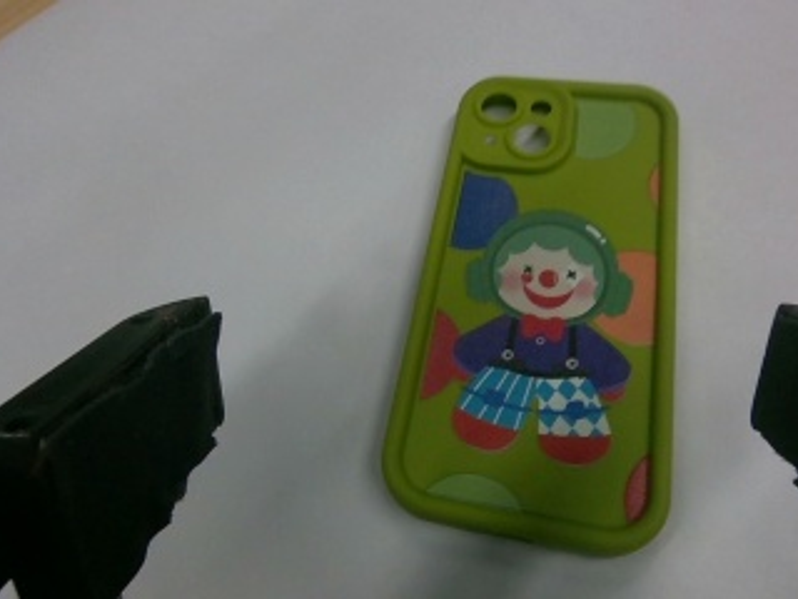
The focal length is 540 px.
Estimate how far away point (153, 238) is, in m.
0.200
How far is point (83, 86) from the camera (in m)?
0.238
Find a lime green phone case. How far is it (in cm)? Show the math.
Location: (527, 457)
Opposite edges: (414, 306), (673, 323)
Size in pixels = √((673 - 414)² + (323 - 306)²) = 260 px
Actual size ≈ 7.4 cm
Depth = focal length × actual size / size in pixels = 540 × 7.4 / 260 = 15.4 cm
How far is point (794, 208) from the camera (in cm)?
17.5
